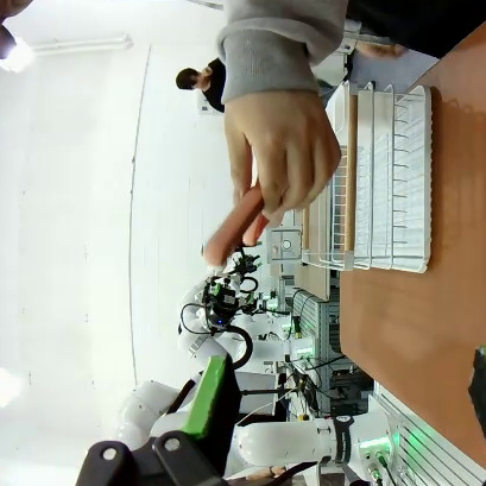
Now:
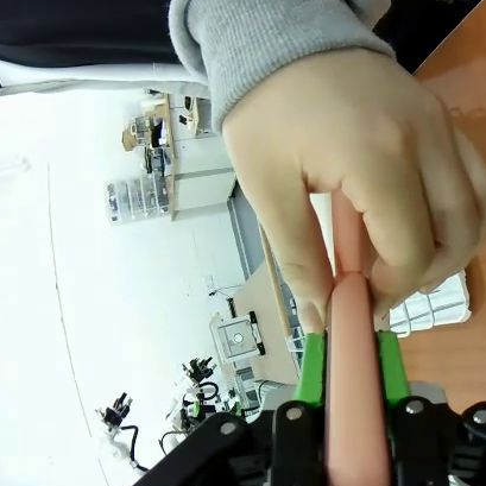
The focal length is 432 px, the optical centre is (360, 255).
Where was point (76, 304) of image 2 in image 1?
[149, 180]
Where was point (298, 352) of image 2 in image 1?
[331, 269]
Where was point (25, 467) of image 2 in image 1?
[60, 319]
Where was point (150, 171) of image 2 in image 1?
hidden
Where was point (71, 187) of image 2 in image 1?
[169, 71]
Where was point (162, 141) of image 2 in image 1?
hidden
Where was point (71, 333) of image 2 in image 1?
[138, 205]
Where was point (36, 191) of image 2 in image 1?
[133, 69]
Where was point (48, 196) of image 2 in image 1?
[144, 76]
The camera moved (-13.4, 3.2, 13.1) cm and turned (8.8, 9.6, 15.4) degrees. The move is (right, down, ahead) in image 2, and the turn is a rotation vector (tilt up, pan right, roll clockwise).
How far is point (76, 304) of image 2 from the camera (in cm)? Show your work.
Same point in image 1: (149, 180)
Lens distortion: too large to triangulate
Depth by eye ≈ 394.4 cm
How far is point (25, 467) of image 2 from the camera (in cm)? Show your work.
Same point in image 1: (60, 319)
Lens distortion: too large to triangulate
Depth by eye ≈ 308.2 cm
